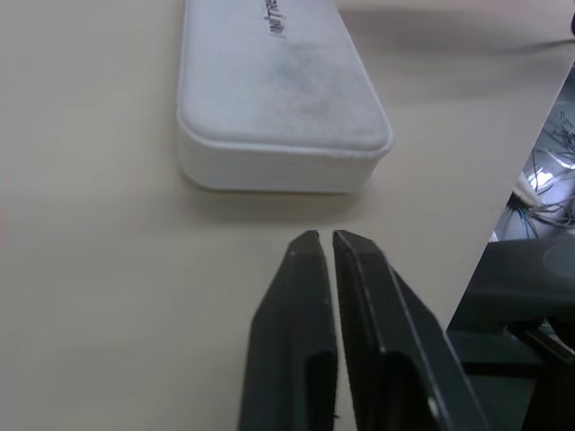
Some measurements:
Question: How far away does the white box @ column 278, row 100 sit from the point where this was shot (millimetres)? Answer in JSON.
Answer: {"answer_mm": 128}

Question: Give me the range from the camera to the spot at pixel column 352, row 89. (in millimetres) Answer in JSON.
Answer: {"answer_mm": 142}

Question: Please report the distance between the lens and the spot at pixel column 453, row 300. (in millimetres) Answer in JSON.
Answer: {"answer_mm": 132}

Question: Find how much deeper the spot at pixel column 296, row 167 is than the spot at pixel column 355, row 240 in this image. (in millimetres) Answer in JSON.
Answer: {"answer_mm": 45}

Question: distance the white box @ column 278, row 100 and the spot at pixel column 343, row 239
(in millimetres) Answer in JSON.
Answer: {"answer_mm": 66}

